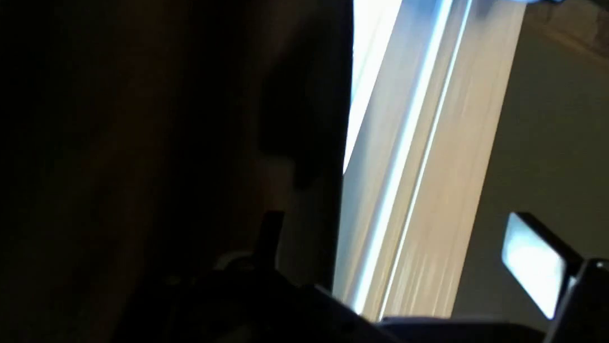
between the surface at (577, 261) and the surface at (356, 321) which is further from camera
The surface at (577, 261).

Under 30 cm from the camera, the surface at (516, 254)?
Yes.

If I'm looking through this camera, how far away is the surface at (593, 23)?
40.1 cm.

